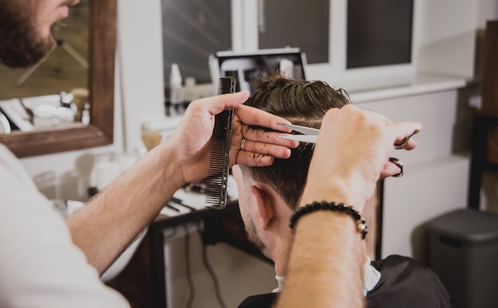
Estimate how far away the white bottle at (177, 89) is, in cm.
256.2
